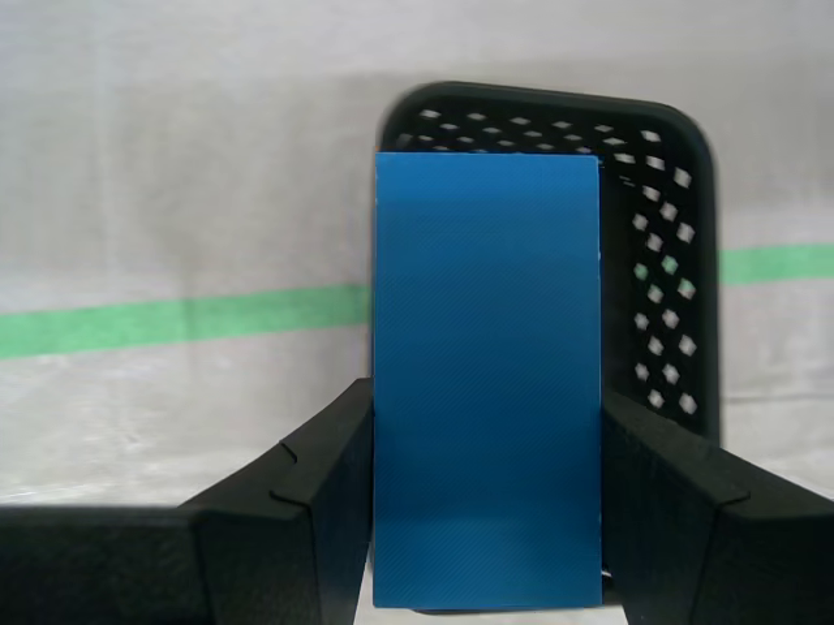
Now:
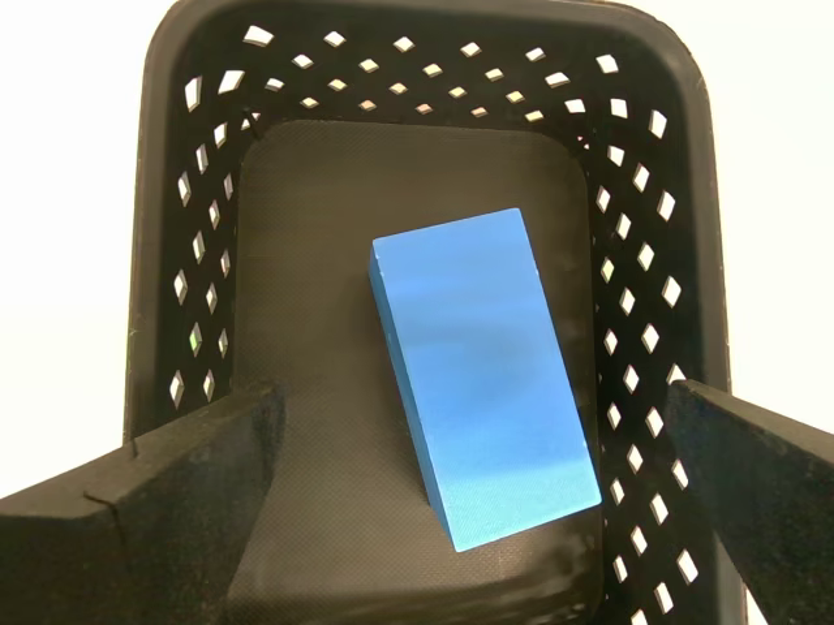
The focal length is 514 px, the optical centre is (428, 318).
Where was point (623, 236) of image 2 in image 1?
[655, 250]
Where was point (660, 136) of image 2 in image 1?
[685, 186]
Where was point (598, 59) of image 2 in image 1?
[641, 131]
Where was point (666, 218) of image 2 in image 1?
[687, 242]
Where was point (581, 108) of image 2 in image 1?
[628, 160]
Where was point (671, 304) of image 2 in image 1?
[687, 297]
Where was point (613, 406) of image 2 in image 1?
[642, 367]
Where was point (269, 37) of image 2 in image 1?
[437, 114]
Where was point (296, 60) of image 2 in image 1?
[443, 126]
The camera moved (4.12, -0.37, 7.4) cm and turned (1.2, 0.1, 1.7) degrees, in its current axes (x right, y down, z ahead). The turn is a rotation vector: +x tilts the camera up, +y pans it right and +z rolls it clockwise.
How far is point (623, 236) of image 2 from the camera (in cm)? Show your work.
Same point in image 1: (655, 250)
Lens distortion: small
Corrected for the turn = (655, 250) rotated by (-1.2, -0.1, -1.7) degrees = (651, 254)
Parallax in x = 651 - 623 = 28 px
Pixels from centre = 651 - 428 = 223 px
Depth = (focal length × move right - pixels from centre × move ahead) / parallax = (514 × 4.12 - 223 × 7.4) / 28 = (2117.68 - 1650.2) / 28 = 467.48 / 28 = 16.7 cm
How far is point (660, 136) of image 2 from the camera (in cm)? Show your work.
Same point in image 1: (685, 186)
Lens distortion: small
Corrected for the turn = (685, 186) rotated by (-1.2, -0.1, -1.7) degrees = (679, 190)
Parallax in y = 190 - 136 = 54 px
Pixels from centre = 190 - 318 = -128 px
Depth = (focal length × move down - pixels from centre × move ahead) / parallax = (514 × (-0.37) - (-128) × 7.4) / 54 = (-190.18 - (-947.2)) / 54 = 757.02 / 54 = 14.0 cm
